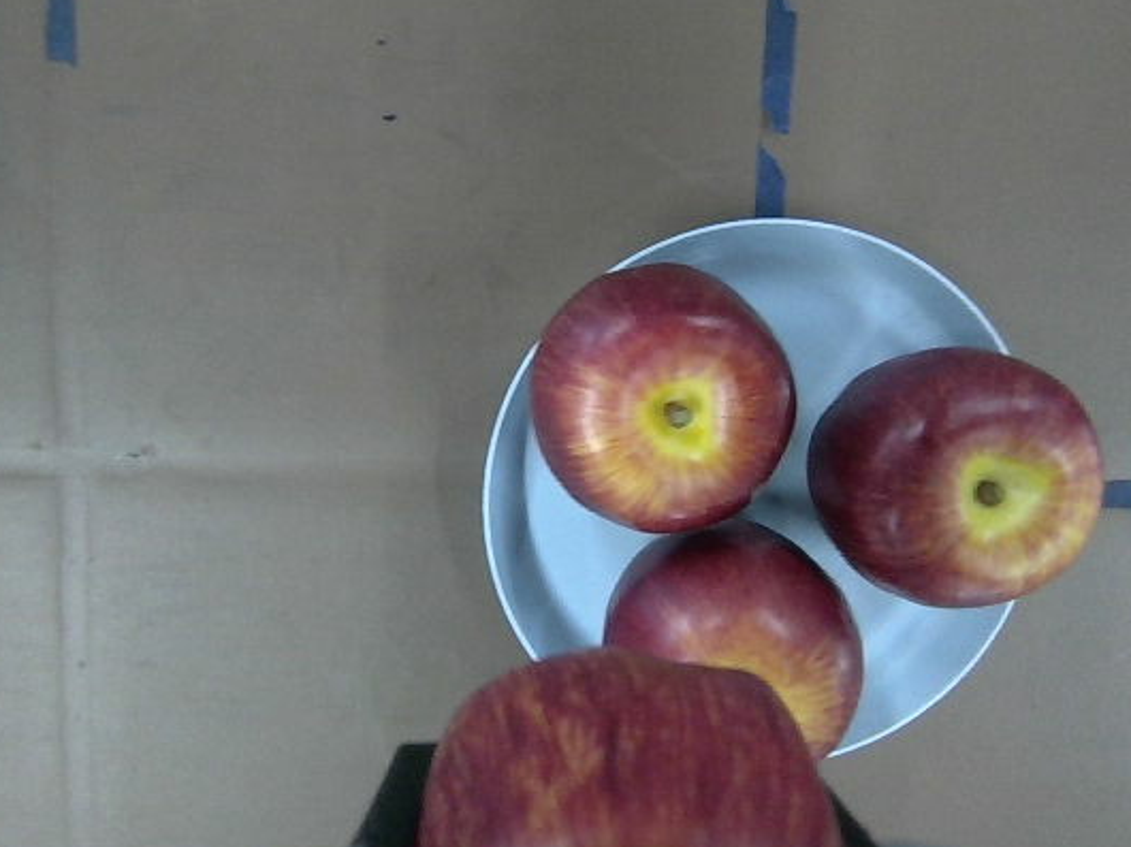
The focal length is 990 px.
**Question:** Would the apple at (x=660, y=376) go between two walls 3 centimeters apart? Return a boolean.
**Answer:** False

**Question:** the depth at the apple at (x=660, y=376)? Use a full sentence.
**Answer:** Seen from the camera, the apple at (x=660, y=376) lies at a depth of 26.6 centimeters.

